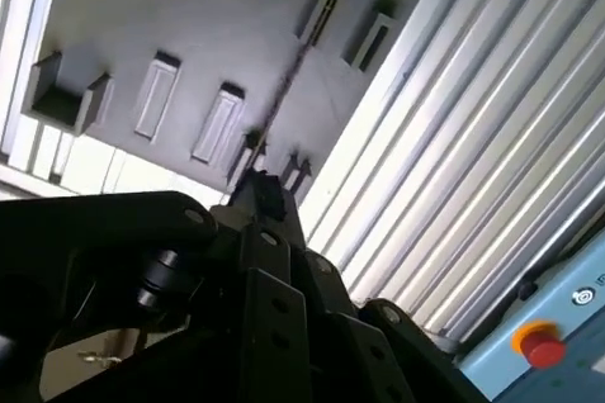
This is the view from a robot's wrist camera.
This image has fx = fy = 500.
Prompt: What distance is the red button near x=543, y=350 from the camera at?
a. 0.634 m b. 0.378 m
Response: b

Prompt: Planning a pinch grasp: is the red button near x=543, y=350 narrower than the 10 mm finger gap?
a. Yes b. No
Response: b

